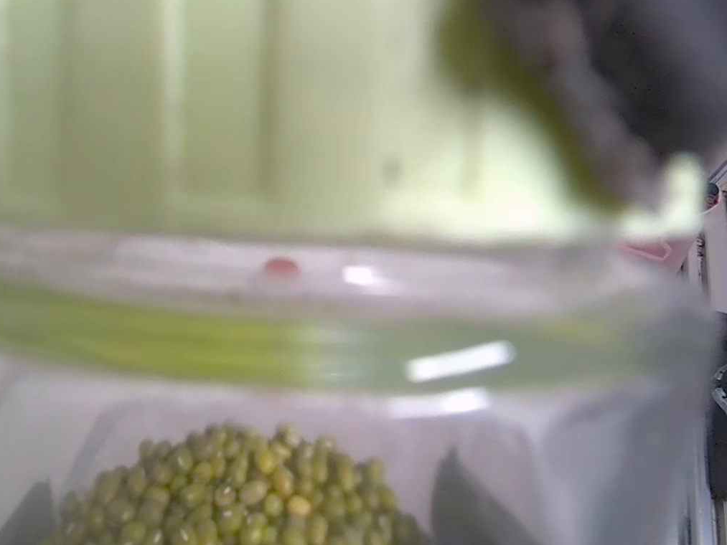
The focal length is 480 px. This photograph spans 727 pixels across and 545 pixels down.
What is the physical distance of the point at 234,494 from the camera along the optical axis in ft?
0.589

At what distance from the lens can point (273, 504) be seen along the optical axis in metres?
0.184

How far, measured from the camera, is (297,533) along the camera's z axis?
0.194 metres

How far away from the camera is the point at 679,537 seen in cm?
47.2

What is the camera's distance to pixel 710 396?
1.742 ft

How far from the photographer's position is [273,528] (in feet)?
0.648

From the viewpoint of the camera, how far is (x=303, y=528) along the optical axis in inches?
7.55

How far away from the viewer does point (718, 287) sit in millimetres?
653
